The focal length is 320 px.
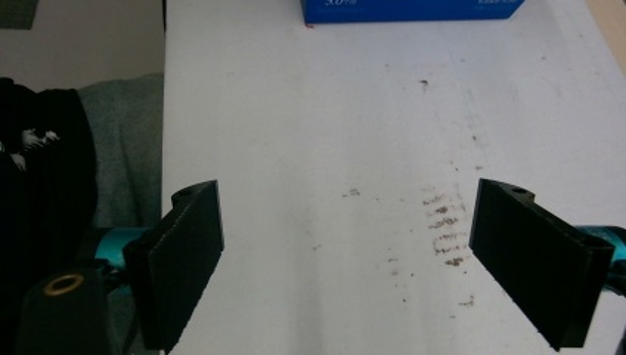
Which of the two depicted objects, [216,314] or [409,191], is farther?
[409,191]

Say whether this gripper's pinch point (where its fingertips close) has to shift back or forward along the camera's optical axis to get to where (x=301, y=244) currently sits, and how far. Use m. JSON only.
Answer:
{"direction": "forward", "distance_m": 0.153}

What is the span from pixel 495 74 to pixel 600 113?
0.12 m

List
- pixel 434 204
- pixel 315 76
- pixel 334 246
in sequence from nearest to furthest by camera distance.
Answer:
pixel 334 246 < pixel 434 204 < pixel 315 76

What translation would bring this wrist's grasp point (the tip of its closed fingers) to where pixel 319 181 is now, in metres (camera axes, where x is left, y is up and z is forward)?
(0.003, 0.003, 0.173)

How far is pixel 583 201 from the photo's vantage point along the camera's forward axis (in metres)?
0.31

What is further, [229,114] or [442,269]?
[229,114]

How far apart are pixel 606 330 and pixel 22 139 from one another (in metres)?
0.57

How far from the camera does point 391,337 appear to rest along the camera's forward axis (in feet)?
0.82

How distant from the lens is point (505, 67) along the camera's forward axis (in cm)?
35.2

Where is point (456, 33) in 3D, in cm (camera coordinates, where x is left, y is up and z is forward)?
(-16.3, 16.2, 36.1)

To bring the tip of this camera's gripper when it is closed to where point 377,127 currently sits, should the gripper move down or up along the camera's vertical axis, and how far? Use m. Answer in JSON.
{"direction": "up", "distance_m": 0.054}

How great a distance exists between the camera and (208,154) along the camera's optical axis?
28.3 cm

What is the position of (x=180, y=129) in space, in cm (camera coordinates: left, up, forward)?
(11.8, 4.3, 28.8)

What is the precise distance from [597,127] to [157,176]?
48.8 centimetres

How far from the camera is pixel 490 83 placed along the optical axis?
342 mm

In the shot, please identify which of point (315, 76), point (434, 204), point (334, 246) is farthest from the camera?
point (315, 76)

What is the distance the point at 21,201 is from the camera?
27.8cm

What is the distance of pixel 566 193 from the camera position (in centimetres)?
30.8

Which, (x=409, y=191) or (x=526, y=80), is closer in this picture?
(x=409, y=191)

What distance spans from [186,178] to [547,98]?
0.38 meters

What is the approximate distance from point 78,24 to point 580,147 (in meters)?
1.36

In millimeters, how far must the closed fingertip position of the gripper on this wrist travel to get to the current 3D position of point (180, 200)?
51

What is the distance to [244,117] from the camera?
299 mm

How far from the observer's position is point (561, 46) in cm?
37.2

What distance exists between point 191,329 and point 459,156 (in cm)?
27.7

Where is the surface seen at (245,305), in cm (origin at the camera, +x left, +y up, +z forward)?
(5.1, -9.8, 24.6)
